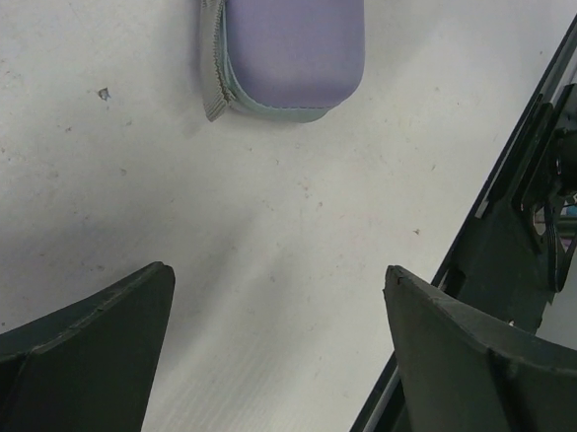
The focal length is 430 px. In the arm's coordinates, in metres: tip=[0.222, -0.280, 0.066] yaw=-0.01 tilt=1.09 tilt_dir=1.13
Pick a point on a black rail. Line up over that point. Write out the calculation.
Black rail: at (506, 241)
Spot straight below the gripper: (201, 266)
Error right in the image: about 0.287 m
Error up in the image: about 0.015 m
Image right, in the arm's axes = (cos(yaw), sin(yaw)) = (cos(-0.01), sin(-0.01)) = (1.000, -0.010)
Image up, in the arm's axes = (-sin(yaw), cos(yaw)) = (0.010, 1.000)
Move = error right * image right + error up * image up = 0.287 * (1.000, -0.010) + 0.015 * (0.010, 1.000) = (0.287, 0.012) m
New position = tip + move = (0.222, -0.280) + (0.287, 0.012) = (0.509, -0.268) m
Distance to move = sqrt(0.287^2 + 0.012^2) = 0.287 m
Lined up before moving (within 0.02 m)? 0.287 >= 0.02, so no
